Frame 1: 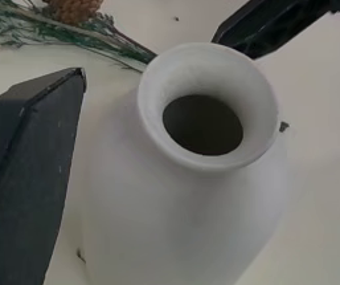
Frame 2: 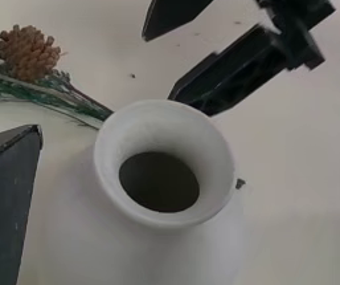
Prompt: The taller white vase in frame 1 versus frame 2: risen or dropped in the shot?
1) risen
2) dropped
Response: 1

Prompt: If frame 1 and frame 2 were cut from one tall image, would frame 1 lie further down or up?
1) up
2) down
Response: 2

